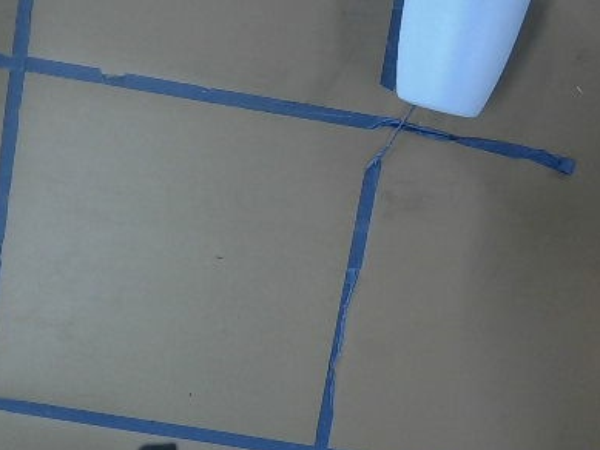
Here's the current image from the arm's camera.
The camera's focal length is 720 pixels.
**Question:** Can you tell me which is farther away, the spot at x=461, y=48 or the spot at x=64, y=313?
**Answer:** spot at x=64, y=313

